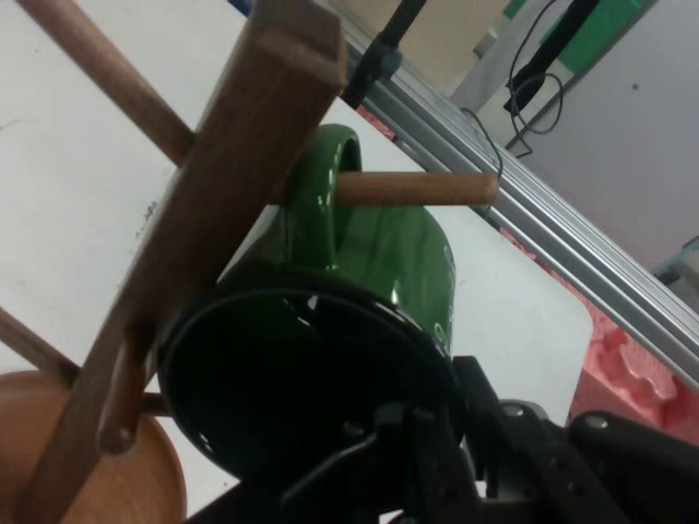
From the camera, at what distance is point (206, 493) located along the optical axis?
413mm

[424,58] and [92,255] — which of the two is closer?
[92,255]

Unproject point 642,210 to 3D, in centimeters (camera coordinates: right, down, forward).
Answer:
(45.7, -8.0, 104.1)

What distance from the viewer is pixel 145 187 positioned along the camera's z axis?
518 millimetres

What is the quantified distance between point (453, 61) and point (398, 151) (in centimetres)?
26.4

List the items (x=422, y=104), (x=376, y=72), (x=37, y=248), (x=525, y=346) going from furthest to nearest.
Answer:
(x=422, y=104) > (x=376, y=72) > (x=525, y=346) > (x=37, y=248)

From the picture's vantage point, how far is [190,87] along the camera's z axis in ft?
1.972

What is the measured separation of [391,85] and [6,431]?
643 mm

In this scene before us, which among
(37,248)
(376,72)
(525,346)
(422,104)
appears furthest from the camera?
(422,104)

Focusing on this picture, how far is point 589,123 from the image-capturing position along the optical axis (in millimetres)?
1002

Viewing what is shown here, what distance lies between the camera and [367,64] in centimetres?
73.8

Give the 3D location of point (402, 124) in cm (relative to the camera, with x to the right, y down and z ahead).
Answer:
(7.1, -18.5, 89.6)

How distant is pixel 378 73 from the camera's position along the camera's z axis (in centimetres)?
74.0

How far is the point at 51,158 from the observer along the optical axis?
1.616 feet

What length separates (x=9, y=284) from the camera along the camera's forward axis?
16.82 inches

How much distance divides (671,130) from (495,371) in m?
0.577

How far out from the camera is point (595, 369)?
1074 millimetres

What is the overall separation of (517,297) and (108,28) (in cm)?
45.6

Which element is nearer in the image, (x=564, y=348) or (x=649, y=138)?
(x=564, y=348)

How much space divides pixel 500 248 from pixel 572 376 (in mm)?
146

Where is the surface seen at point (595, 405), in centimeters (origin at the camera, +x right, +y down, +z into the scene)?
(40.4, 23.8, 109.6)

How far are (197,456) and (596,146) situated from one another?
81.3 cm

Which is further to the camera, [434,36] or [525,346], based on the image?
[434,36]
